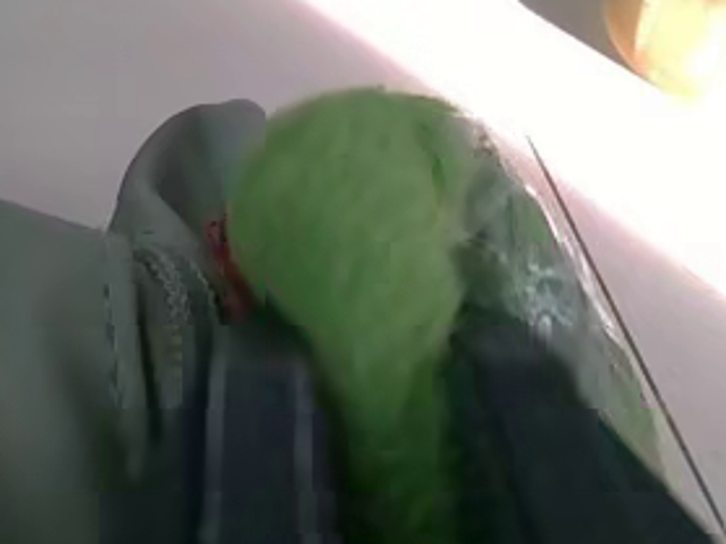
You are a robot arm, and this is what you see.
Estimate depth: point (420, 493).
7.5 cm from the camera.
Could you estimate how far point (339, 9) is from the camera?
Roughly 37.5 cm from the viewpoint.
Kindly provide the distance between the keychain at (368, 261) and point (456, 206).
The distance is about 1.1 cm.
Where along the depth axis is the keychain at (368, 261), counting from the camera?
The keychain at (368, 261) sits about 8.1 cm away.
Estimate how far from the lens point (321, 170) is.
Looks like 8.7 cm.
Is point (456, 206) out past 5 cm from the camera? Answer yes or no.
Yes
